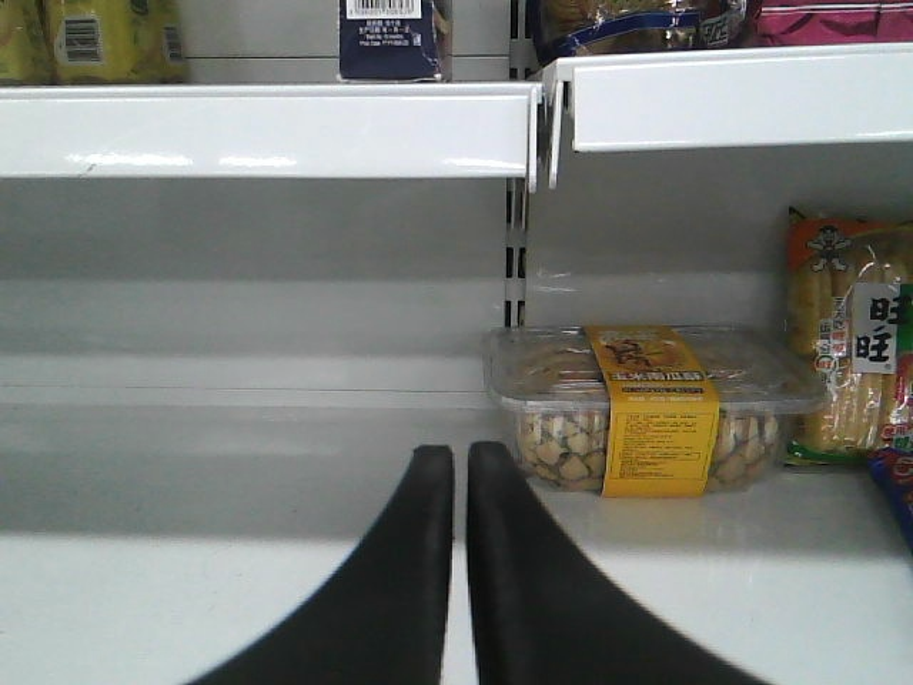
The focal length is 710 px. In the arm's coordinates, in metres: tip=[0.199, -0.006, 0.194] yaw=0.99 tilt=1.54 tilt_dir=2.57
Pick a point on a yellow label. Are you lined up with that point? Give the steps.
Yellow label: at (649, 408)
Spot straight below the gripper: below the image
Offset right in the image ≈ 0.131 m
Offset up in the image ≈ 0.320 m
Image right, in the arm's axes = (cos(yaw), sin(yaw)) = (cos(0.99), sin(0.99)) = (0.549, 0.836)
Image up, in the arm's axes = (-sin(yaw), cos(yaw)) = (-0.836, 0.549)
Move = offset right × image right + offset up × image up = 0.131 × (0.549, 0.836) + 0.320 × (-0.836, 0.549) = (-0.196, 0.285) m
Target = tip + move = (0.199, -0.006) + (-0.196, 0.285) = (0.003, 0.279) m
Distance to move = √((-0.196)² + 0.285²) = 0.346 m
Lined up (within 0.02 m)? 0.346 ≥ 0.02, so no
